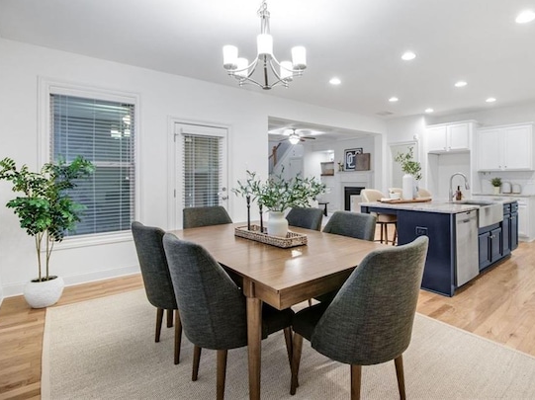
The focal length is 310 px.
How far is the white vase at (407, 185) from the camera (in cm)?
387.9
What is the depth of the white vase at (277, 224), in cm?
209.8
